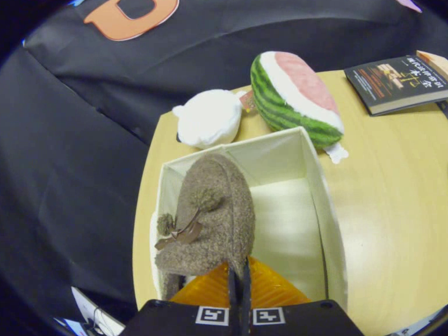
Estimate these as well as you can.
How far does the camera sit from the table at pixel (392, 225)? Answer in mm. 199 mm
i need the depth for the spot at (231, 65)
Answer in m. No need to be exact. 0.56 m
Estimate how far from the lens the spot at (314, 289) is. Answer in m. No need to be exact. 0.21 m
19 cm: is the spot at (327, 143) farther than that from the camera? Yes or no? yes
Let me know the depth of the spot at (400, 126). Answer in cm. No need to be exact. 26 cm
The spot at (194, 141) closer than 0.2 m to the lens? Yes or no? no
